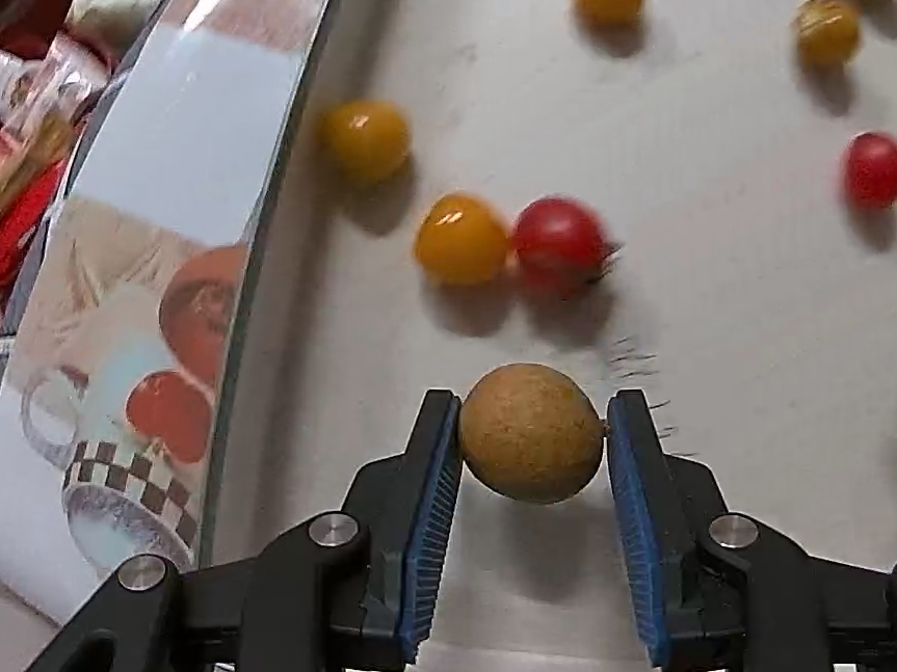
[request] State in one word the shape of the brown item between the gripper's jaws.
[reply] Round
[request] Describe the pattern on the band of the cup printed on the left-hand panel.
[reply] Brown and white checks
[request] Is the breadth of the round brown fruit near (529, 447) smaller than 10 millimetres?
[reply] No.
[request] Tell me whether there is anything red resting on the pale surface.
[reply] Yes, there are red items on the pale surface.
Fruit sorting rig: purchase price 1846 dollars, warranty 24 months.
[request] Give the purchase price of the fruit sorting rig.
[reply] 1846 dollars
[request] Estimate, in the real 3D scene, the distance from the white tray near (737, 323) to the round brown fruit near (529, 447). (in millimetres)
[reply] 78 millimetres.
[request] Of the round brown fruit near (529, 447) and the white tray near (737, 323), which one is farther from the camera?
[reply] The white tray.
